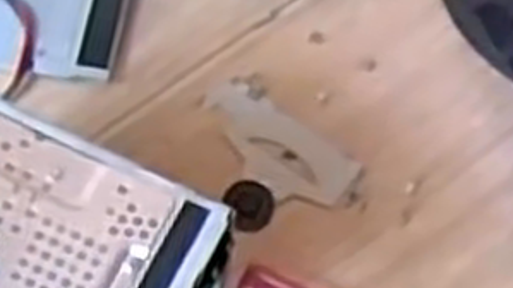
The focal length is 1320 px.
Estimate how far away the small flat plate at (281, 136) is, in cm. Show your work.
Endpoints: (206, 93), (346, 204)
True size ~ 10.3 cm
Size in pixels = sqrt((346 - 206)**2 + (204 - 93)**2) = 179 px
Depth = focal length * true size / size in pixels = 1320 * 10.3 / 179 = 76.0 cm
